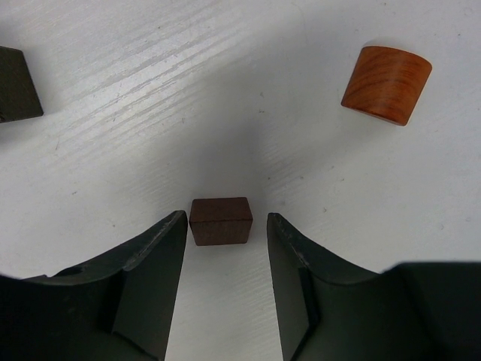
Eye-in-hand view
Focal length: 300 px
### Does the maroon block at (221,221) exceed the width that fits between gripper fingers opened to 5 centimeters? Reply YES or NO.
NO.

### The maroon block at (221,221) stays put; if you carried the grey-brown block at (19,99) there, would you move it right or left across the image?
Right.

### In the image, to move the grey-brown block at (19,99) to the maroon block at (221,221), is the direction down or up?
Down.

